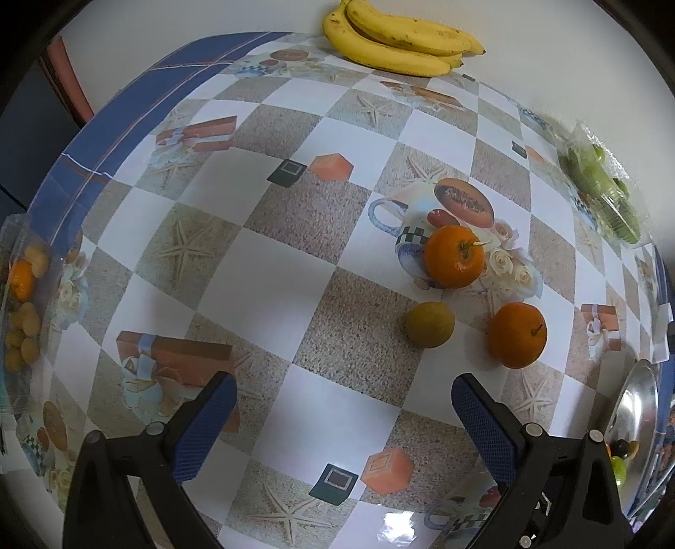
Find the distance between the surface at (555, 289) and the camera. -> roughly 6.4 inches
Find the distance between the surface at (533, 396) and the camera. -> roughly 5.5 inches
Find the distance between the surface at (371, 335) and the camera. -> roughly 5.7 inches
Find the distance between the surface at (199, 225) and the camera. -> roughly 6.0 inches
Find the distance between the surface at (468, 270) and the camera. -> roughly 5.1 inches
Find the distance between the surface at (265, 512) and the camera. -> roughly 4.3 inches
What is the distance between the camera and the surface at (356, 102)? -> roughly 7.6 inches
